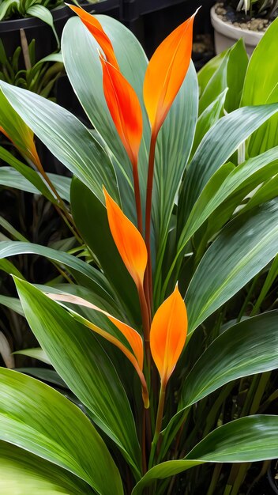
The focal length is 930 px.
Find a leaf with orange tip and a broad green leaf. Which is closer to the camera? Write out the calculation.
Leaf with orange tip: at (167, 73), depth ≈ 86.4 cm
Broad green leaf: at (95, 96), depth ≈ 106.3 cm
Depths: 86.4 < 106.3
Answer: leaf with orange tip
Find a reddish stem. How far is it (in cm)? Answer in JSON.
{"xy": [149, 212], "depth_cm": 97.0}
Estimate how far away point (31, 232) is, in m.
1.574
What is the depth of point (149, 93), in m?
0.874
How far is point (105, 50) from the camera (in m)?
0.889
